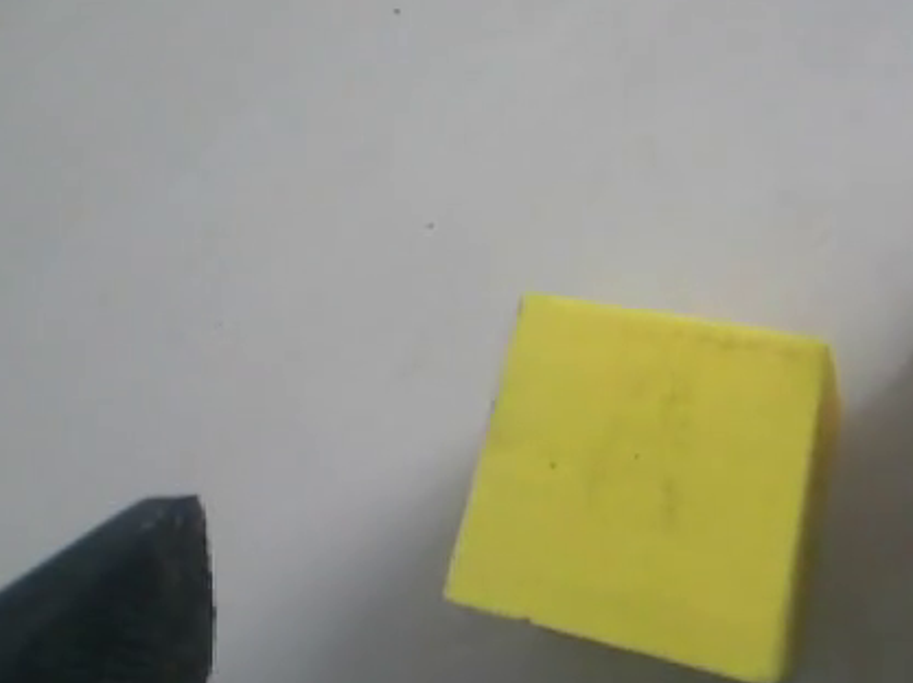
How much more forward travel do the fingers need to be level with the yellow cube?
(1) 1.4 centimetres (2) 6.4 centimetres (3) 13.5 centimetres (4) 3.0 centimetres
(2)
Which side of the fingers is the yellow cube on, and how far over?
right: 1.0 centimetres
